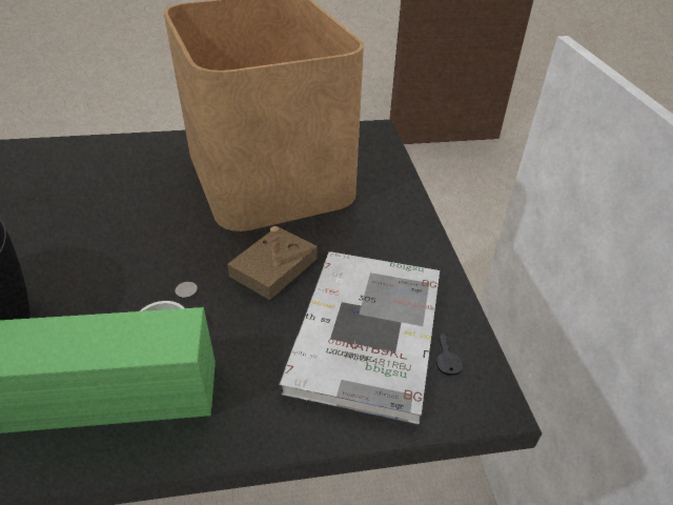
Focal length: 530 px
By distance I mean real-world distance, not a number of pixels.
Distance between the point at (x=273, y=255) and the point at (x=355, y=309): 11.4 cm
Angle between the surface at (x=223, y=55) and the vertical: 0°
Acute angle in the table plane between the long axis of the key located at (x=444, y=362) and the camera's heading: 3°
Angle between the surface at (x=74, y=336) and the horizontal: 0°
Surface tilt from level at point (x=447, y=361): 0°
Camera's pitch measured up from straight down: 49°
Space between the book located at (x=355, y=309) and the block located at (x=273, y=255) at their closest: 1.5 cm
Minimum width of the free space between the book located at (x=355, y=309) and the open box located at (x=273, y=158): 9.5 cm
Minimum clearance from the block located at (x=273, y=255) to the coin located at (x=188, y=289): 3.9 cm
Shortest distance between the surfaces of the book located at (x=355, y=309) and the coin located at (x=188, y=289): 13.5 cm
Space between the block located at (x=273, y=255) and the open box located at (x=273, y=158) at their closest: 3.0 cm
